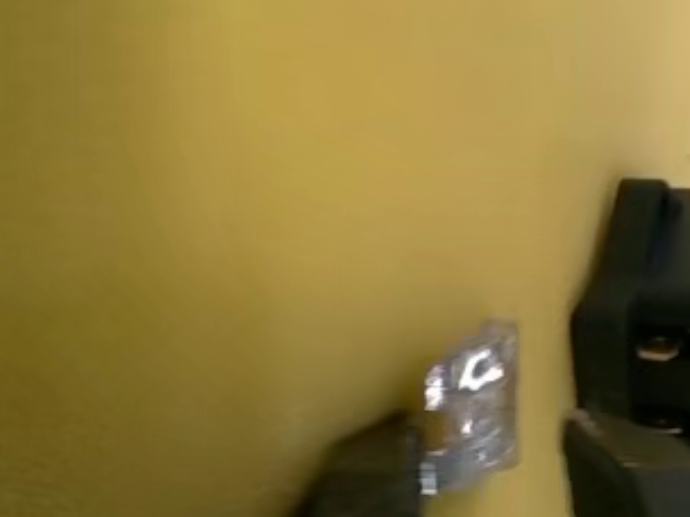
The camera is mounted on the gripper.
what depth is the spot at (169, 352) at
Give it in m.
Approximately 0.067 meters.
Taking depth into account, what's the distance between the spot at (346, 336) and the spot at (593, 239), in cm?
Approximately 7.7 centimeters.
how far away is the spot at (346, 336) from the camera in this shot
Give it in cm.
Approximately 8.6 centimeters.
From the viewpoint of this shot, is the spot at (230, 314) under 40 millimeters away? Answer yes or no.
No.
